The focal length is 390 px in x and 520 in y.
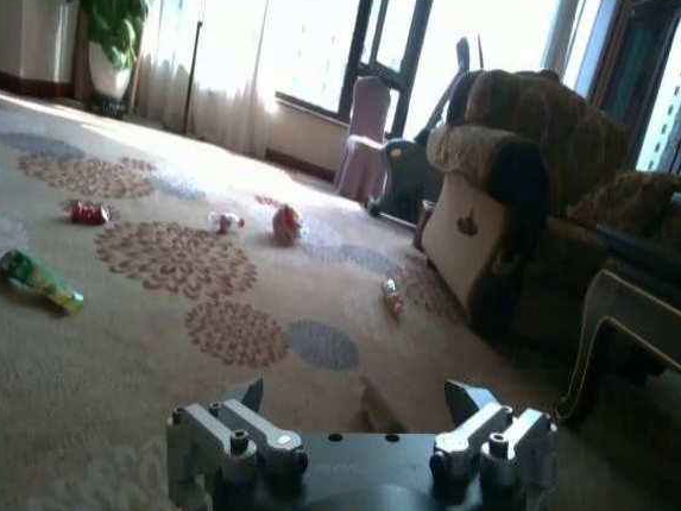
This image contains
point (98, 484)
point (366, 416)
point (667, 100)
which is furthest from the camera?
point (667, 100)

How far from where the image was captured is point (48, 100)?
2.958 meters

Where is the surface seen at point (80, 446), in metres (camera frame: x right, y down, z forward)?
(-0.453, 0.249, 0.656)

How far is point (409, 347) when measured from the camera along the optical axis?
55.10 inches

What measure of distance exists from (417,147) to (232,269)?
2.186 metres

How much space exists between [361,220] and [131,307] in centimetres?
204.4

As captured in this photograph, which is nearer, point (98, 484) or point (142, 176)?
point (98, 484)

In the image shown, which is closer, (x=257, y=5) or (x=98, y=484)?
(x=98, y=484)

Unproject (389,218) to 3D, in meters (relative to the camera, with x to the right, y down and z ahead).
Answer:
(0.417, -0.245, 3.376)

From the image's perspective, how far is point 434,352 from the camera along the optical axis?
1.429 meters

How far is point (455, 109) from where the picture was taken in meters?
2.277

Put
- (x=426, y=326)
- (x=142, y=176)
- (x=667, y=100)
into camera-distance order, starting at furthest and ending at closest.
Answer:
(x=667, y=100) → (x=142, y=176) → (x=426, y=326)

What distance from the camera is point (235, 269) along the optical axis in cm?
148.1

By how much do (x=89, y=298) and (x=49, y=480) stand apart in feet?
1.670

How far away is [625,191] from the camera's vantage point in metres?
1.933

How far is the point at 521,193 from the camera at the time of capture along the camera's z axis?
1.602 meters

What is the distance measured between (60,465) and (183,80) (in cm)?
367.7

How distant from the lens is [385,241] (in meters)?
2.626

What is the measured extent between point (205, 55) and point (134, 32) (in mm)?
729

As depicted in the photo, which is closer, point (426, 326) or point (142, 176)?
point (426, 326)

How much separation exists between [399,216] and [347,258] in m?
1.445

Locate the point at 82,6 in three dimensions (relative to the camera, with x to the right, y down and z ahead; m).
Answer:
(-2.079, -1.503, 3.076)

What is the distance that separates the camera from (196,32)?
11.987 feet
